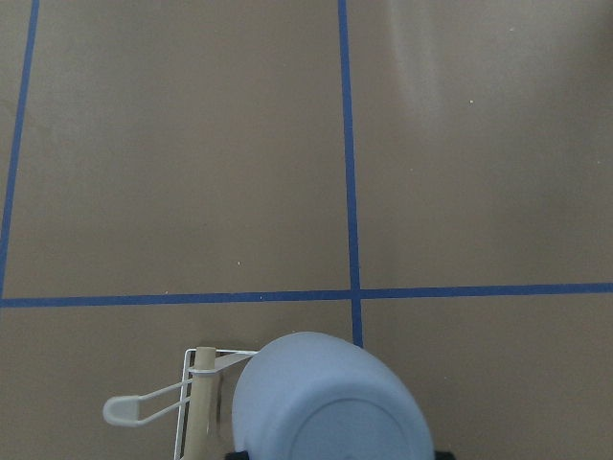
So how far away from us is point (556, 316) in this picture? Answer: 45cm
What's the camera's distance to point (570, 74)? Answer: 50cm
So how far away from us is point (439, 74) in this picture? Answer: 51cm
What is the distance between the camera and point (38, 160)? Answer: 53cm
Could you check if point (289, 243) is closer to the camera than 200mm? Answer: No
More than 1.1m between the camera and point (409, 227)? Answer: No
